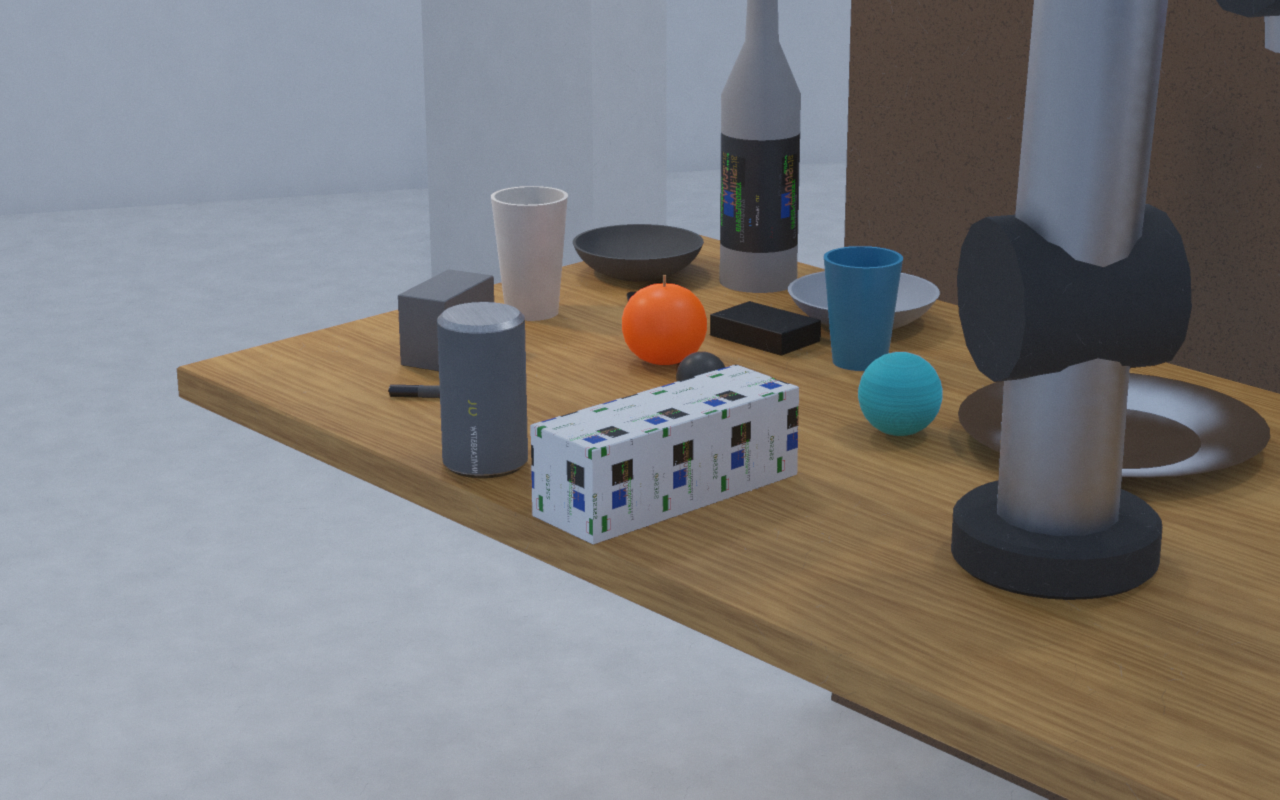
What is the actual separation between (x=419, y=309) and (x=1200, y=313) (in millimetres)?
803

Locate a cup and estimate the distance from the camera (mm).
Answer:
(861, 303), 1865 mm

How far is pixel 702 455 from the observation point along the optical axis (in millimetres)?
1592

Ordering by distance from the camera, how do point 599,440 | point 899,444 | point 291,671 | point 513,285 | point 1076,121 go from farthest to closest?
point 291,671, point 513,285, point 899,444, point 599,440, point 1076,121

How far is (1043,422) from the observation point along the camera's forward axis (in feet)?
4.741

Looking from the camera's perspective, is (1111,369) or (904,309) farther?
(904,309)

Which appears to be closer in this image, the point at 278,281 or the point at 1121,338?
the point at 1121,338

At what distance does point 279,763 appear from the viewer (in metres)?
2.567

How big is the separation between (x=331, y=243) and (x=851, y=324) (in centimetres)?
293.7

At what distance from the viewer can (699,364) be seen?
70.68 inches

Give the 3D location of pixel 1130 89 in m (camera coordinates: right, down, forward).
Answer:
(0.304, -0.193, 1.358)

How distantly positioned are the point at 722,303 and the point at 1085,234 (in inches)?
28.20

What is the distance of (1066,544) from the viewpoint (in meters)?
1.453

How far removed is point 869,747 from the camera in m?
2.597

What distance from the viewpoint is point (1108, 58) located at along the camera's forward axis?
1347 millimetres

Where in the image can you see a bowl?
[638, 250]

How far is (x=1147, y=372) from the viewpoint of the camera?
1.886 m

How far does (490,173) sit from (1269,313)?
1983 millimetres

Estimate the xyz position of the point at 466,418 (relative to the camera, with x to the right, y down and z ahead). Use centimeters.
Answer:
(-13.0, 1.4, 164.3)
